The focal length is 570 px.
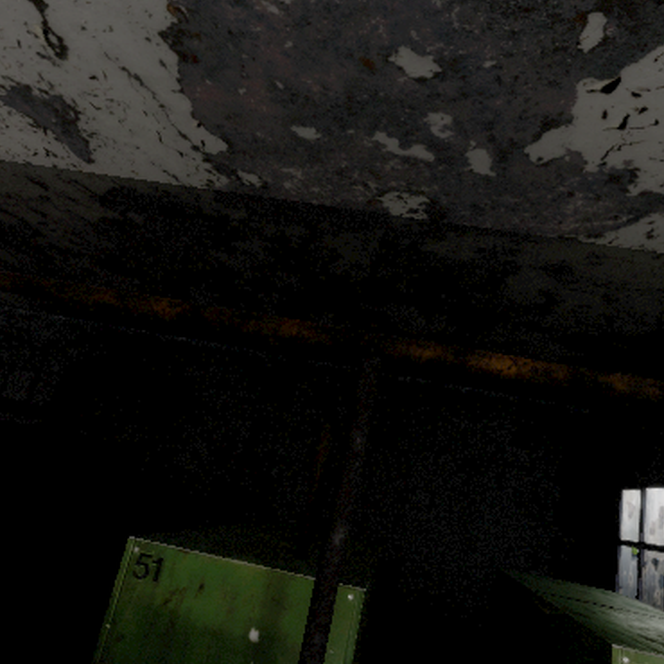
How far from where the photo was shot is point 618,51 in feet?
12.5

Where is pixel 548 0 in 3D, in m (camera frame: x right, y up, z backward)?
(1.41, 2.15, -3.56)

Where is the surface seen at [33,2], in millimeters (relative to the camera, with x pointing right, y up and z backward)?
(-2403, 2680, -4693)

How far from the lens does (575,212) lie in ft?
19.2

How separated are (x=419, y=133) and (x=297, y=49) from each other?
135 cm

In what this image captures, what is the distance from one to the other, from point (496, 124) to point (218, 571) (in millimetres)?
4427

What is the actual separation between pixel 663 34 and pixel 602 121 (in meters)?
0.92

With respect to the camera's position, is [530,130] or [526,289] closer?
[530,130]

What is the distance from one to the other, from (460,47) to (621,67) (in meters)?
1.16

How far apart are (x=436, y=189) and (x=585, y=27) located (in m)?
2.48

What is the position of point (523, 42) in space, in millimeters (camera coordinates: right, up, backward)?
(1366, 2063, -3914)

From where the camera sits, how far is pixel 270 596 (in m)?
4.75

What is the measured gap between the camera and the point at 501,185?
569 centimetres

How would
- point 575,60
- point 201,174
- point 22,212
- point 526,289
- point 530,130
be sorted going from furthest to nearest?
point 22,212
point 526,289
point 201,174
point 530,130
point 575,60

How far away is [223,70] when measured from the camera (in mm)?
4967

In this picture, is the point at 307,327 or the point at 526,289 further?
the point at 526,289

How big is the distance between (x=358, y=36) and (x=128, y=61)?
2.22 m

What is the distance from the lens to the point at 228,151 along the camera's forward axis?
20.5 ft

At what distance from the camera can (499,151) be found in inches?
203

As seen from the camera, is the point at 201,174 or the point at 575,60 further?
the point at 201,174

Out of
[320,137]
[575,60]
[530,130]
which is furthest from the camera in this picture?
[320,137]

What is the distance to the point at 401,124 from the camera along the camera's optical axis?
512 cm

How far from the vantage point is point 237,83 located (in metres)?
5.08
